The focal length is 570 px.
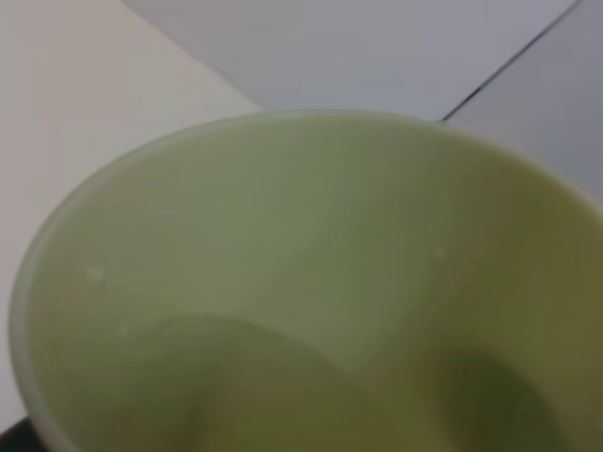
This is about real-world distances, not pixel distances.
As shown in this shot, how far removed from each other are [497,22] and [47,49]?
0.445m

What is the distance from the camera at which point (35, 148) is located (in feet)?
1.340

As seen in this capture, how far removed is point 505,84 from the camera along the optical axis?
0.642 meters

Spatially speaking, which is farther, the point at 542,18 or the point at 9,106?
the point at 542,18

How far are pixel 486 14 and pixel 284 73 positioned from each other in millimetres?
228

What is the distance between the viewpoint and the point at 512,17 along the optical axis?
613 mm

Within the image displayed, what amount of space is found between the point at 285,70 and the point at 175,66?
124mm

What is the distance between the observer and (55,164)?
0.411 meters

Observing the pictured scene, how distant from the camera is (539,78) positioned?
63.2 centimetres

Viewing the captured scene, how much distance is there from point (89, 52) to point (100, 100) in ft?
0.205

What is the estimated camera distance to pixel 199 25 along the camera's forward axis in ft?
2.114

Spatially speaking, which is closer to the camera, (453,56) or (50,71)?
(50,71)

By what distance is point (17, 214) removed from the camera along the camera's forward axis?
14.10 inches

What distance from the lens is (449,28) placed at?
0.625m

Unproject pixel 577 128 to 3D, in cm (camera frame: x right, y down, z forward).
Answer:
(30.8, -11.1, 65.3)

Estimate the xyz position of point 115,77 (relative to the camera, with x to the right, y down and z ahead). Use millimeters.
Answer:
(-173, -138, 533)

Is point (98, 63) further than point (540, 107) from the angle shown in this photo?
No

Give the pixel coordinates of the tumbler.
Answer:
[311,283]
